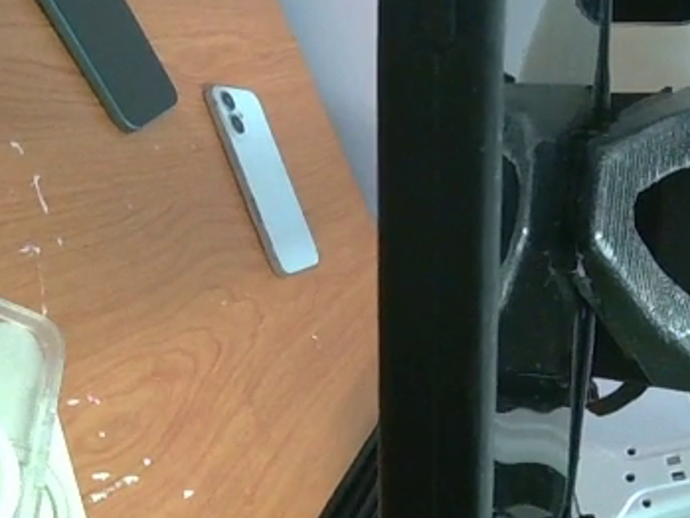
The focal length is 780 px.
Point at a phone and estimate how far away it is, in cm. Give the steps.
Position in the image: (439, 214)
Endpoints: (380, 290), (497, 290)
Size in pixels = 497 − 380 = 117 px
Physical size ≈ 1.2 cm
Distance from the camera = focal length × physical size / size in pixels = 780 × 1.2 / 117 = 8.0 cm
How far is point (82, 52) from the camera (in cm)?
42.5
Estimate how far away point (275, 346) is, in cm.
52.7
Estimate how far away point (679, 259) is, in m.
0.159
